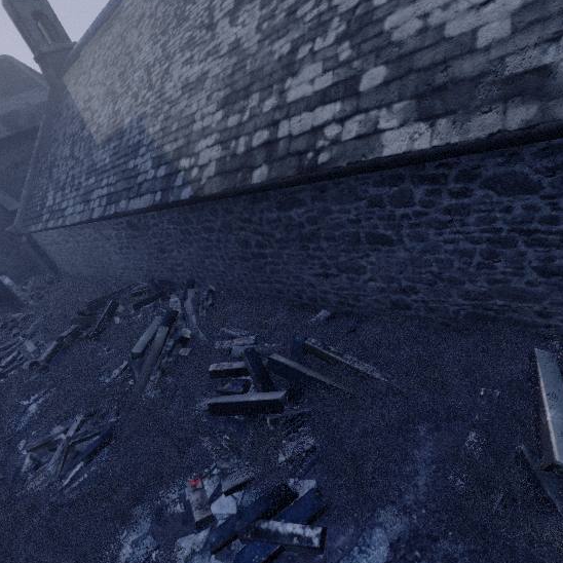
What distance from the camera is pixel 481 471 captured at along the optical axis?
313 cm

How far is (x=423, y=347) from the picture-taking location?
177 inches

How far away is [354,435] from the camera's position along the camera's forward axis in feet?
12.7

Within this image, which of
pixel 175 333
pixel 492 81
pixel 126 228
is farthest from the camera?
pixel 126 228

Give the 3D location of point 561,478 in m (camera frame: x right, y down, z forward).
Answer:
(2.42, 1.70, 2.87)

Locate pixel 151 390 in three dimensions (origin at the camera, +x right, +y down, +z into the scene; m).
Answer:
(-2.35, 1.98, 5.90)

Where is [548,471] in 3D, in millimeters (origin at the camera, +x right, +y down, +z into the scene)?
(2325, 1658, 2896)

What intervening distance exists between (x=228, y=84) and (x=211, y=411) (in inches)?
227

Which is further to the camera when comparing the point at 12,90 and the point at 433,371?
the point at 12,90

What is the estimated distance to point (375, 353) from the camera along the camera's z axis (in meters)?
4.86

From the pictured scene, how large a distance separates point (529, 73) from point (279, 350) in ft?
15.0

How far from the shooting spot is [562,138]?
292cm

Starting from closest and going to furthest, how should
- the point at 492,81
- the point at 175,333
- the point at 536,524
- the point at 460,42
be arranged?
the point at 536,524 → the point at 492,81 → the point at 460,42 → the point at 175,333

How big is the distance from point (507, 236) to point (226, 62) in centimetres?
575

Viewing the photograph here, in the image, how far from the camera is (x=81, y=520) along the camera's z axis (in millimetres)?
4432

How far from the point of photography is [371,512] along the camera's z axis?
3376mm

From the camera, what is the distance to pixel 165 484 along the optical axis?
4.47m

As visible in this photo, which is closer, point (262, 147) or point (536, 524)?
point (536, 524)

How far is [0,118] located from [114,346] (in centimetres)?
1820

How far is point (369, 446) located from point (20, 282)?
21498 mm

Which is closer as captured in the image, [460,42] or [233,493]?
[460,42]

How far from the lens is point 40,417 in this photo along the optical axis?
676 centimetres

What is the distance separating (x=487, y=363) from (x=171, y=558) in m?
4.22
